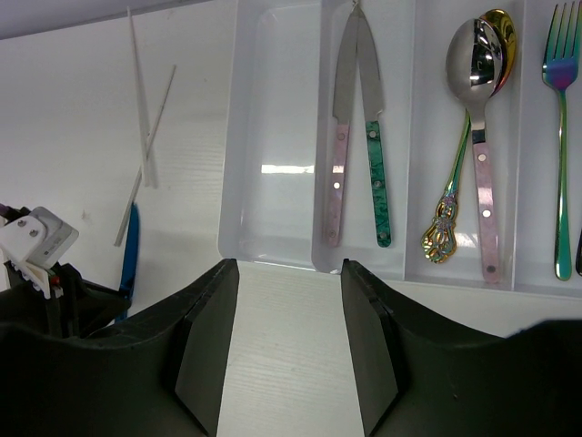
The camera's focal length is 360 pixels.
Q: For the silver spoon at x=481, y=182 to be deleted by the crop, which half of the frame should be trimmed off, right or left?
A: right
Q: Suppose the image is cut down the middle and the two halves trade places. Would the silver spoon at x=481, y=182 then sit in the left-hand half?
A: yes
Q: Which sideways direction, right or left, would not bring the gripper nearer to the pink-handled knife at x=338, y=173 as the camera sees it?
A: left
